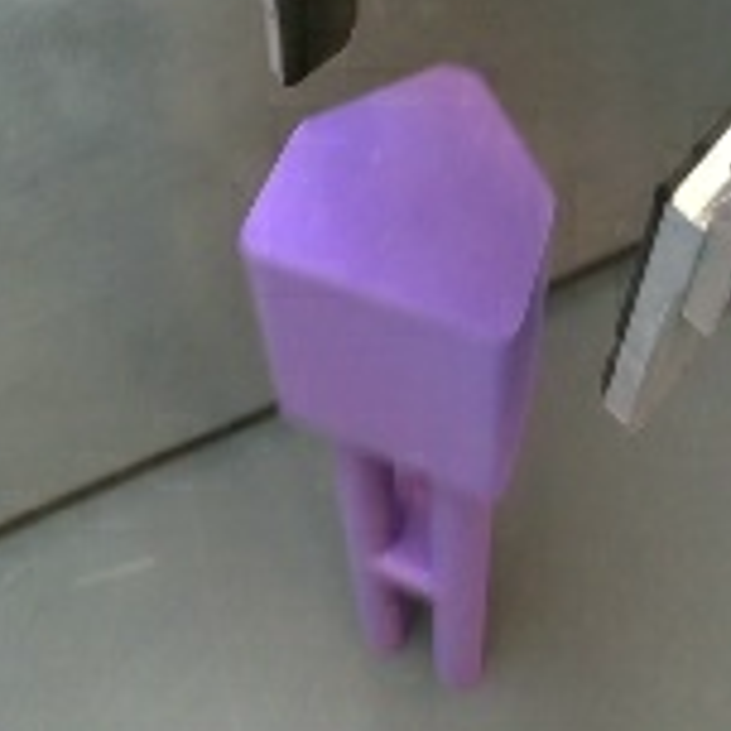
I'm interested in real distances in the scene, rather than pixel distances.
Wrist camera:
| pixel (420,93)–pixel (608,257) distance | 191 millimetres |
| pixel (26,367) distance from lens | 277 millimetres |
| lens-to-pixel (608,257) distance | 317 millimetres |
| estimated depth of pixel (406,40) | 288 millimetres |
